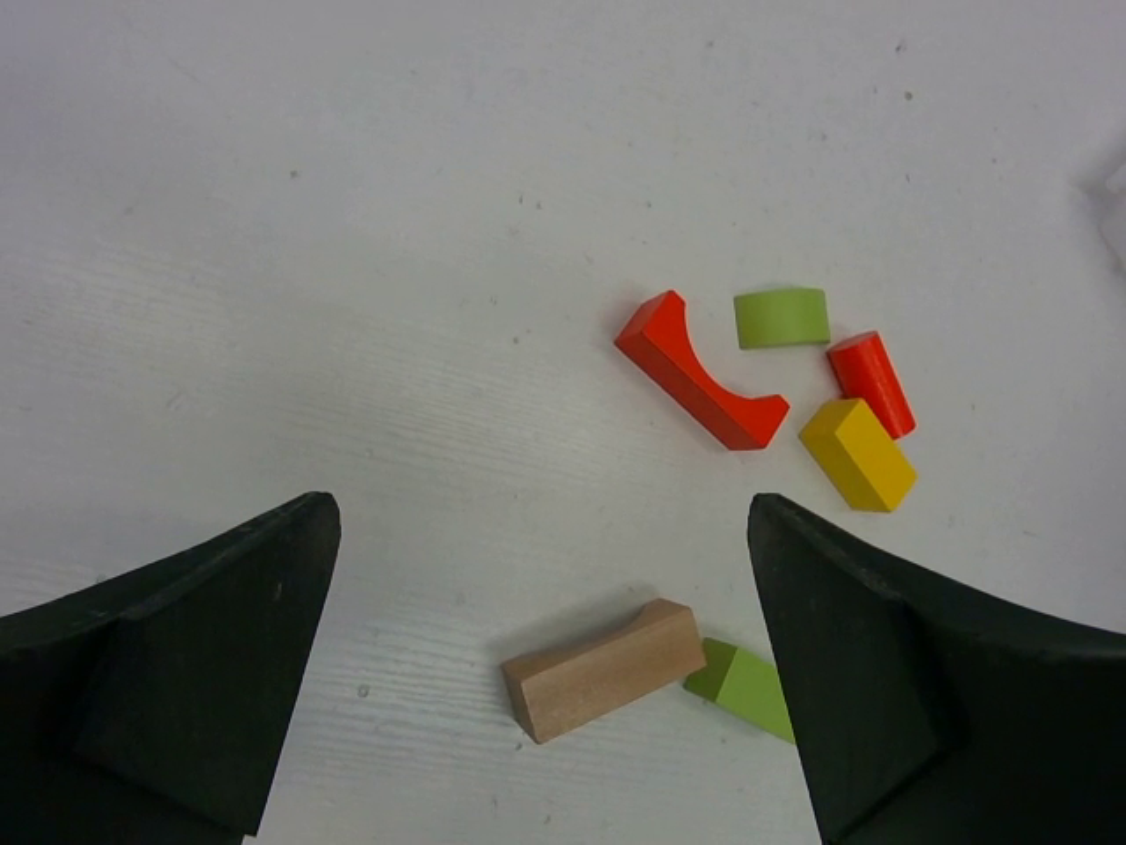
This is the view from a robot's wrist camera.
[request] If I crop a thin strip at a time from the left side, which of the red arch block at (655, 342) or the yellow block at (847, 439) stays in the picture longer?
[reply] the yellow block
[request] Suppose this picture is shown in an ordinary, unmirrored preview. Does the red arch block at (655, 342) appear on the left or right side of the yellow block at (847, 439)?
[reply] left
